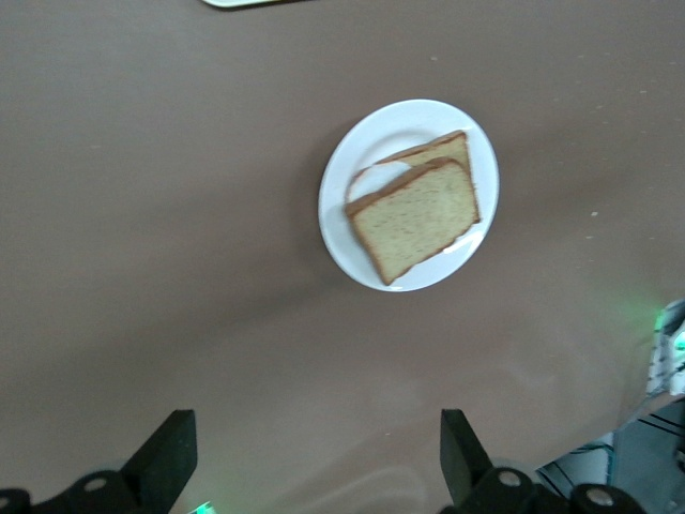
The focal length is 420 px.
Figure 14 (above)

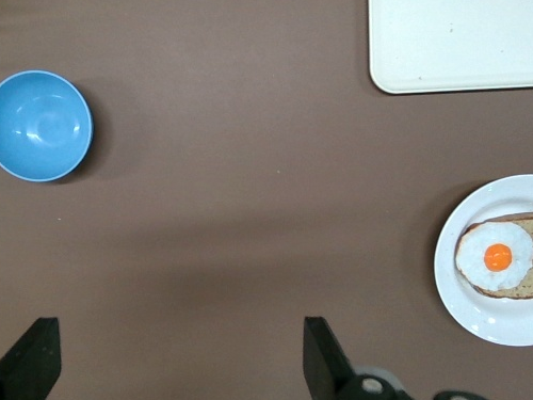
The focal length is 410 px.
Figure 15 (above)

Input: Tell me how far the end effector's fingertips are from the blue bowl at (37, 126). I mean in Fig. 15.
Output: 448 millimetres
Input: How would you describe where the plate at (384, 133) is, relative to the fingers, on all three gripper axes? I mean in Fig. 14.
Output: Right 52 millimetres, up 176 millimetres, forward 302 millimetres
